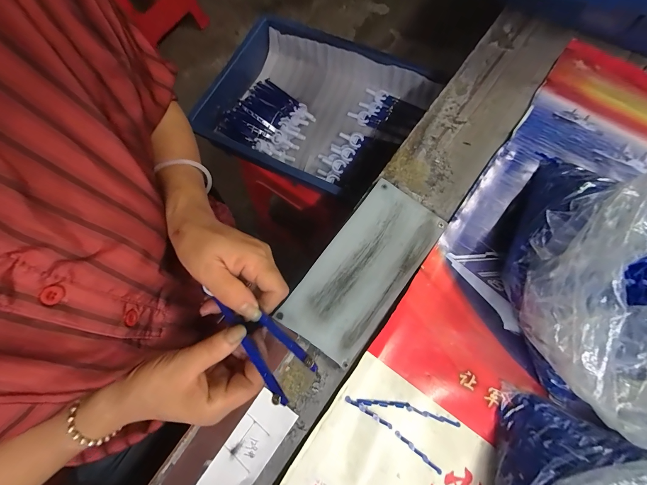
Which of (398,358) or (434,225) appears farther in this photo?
(434,225)

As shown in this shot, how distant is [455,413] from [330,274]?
183 millimetres

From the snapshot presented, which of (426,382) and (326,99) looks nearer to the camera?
(426,382)

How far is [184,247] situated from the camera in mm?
246

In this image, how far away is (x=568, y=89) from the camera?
377mm

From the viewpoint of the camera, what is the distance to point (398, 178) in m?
0.354

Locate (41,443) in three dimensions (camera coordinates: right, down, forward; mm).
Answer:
(-227, 162, 234)

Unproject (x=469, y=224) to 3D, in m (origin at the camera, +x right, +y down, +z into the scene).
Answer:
(0.168, -0.020, 0.332)

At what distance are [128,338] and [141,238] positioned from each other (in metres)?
0.084

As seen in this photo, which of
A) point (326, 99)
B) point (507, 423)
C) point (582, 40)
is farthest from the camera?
point (326, 99)

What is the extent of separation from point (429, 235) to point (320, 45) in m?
0.463

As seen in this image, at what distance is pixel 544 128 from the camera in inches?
14.27

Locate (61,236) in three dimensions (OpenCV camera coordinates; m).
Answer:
(-0.164, -0.004, 0.181)

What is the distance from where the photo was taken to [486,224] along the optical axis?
332mm

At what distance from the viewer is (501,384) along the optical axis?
0.288m

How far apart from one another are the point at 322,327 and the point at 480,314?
0.169 meters

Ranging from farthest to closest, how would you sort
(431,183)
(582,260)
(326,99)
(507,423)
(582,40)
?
(326,99) > (582,40) > (431,183) > (507,423) > (582,260)

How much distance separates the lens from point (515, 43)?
1.307ft

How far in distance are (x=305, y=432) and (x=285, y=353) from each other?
76 mm

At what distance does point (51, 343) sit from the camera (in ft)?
0.638

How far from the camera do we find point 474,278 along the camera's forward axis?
1.045 ft

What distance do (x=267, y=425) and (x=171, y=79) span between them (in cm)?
37.1

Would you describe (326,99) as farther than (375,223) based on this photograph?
Yes
